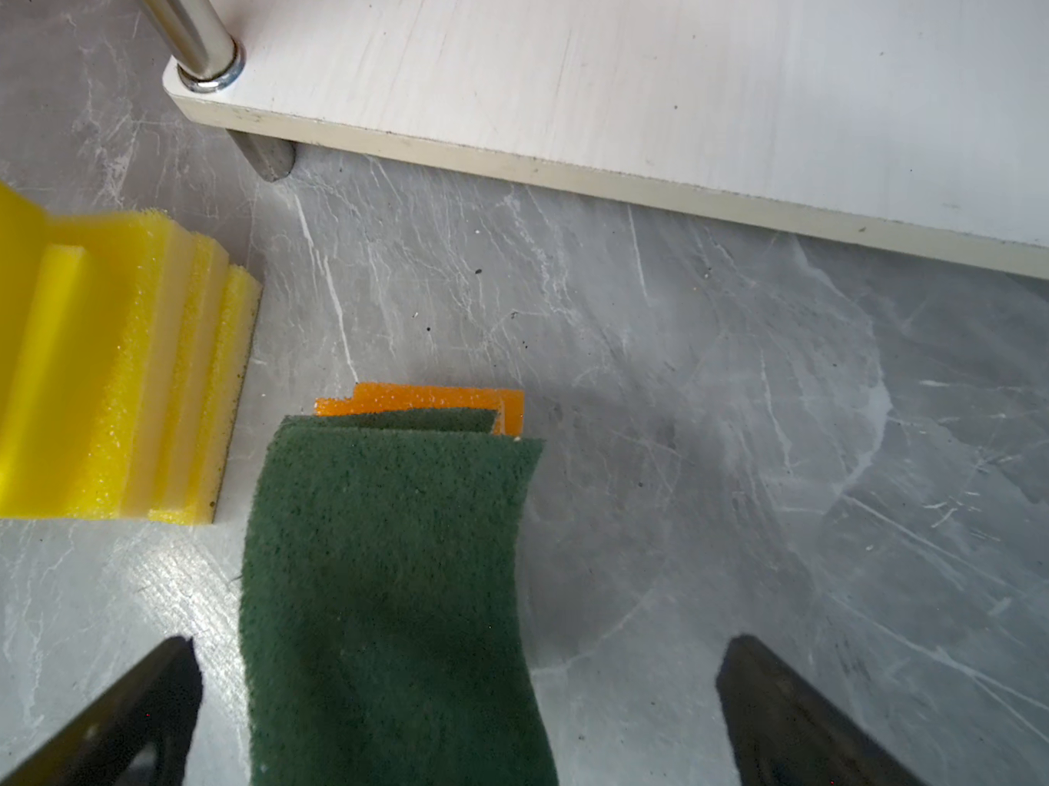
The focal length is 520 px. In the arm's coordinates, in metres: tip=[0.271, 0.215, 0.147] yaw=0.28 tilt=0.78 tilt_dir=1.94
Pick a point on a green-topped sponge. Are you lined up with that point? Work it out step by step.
Green-topped sponge: pixel (357, 618)
Spot straight below the gripper: (479, 650)
Gap right in the image ≈ -0.028 m
Gap up in the image ≈ 0.005 m
Image right, in the arm's axes = (cos(yaw), sin(yaw)) = (cos(0.28), sin(0.28)) = (0.961, 0.276)
Image up, in the arm's axes = (-sin(yaw), cos(yaw)) = (-0.276, 0.961)
Move = gap right × image right + gap up × image up = -0.028 × (0.961, 0.276) + 0.005 × (-0.276, 0.961) = (-0.028, -0.003) m
Goal = tip + move = (0.271, 0.215) + (-0.028, -0.003) = (0.243, 0.212) m
Distance to move = √((-0.028)² + (-0.003)²) = 0.028 m
Lined up (within 0.02 m)? 0.028 ≥ 0.02, so no
